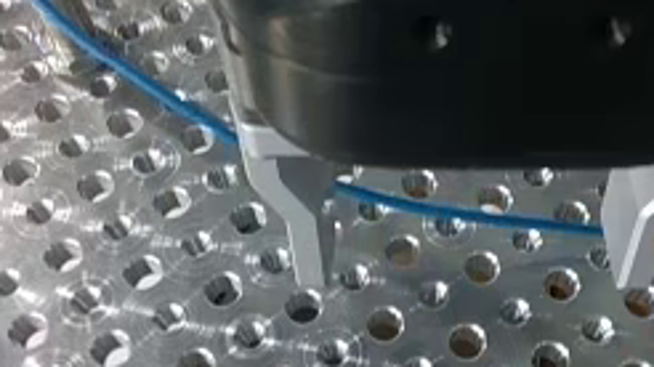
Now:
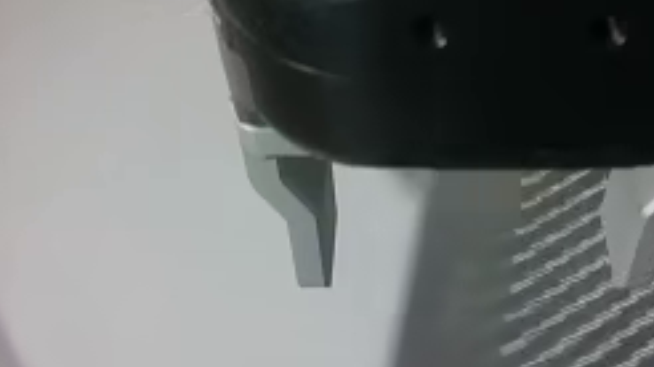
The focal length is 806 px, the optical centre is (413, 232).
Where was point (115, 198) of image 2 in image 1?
out of view
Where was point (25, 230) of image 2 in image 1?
out of view
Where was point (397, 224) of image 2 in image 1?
out of view
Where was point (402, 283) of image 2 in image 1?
out of view
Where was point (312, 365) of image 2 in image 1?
out of view
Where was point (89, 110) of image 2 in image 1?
out of view
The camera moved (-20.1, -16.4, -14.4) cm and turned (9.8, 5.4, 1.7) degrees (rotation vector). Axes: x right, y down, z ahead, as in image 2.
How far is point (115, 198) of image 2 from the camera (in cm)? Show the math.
In image 1: out of view, so can't triangulate
Depth ≈ 47.9 cm
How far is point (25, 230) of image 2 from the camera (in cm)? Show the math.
In image 1: out of view, so can't triangulate
Depth ≈ 45.3 cm
